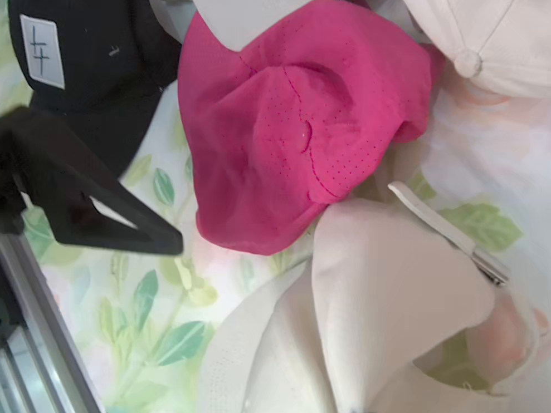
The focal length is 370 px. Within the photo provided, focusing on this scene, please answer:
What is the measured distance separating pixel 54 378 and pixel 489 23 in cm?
42.9

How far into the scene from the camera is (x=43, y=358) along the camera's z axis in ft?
1.290

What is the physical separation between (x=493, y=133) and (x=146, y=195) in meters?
0.283

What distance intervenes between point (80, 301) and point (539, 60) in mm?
395

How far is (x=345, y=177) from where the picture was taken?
7.85 inches

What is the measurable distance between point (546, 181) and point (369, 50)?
125 mm

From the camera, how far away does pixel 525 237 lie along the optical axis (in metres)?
0.193

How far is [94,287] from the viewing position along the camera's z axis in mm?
373

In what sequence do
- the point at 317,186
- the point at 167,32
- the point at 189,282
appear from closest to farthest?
the point at 317,186 → the point at 189,282 → the point at 167,32

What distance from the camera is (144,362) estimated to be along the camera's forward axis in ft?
1.087

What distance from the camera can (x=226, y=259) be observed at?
0.302 meters

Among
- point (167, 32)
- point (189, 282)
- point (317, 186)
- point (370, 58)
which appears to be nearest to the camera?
point (370, 58)

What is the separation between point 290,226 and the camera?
0.235 metres

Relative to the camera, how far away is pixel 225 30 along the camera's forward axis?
0.302 meters

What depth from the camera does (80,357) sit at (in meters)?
0.373

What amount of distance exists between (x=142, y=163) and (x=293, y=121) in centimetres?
18.4

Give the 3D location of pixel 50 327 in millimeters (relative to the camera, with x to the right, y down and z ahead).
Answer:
(-198, 105, 398)

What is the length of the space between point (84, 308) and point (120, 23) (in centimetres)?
22.9

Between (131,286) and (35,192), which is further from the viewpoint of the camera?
(131,286)

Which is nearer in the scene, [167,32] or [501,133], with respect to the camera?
[501,133]

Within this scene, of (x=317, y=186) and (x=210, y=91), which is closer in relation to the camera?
(x=317, y=186)

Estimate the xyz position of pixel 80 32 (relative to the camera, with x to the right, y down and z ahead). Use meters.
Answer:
(-0.154, -0.135, 0.358)

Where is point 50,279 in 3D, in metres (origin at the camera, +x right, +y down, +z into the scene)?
(-0.201, 0.064, 0.405)
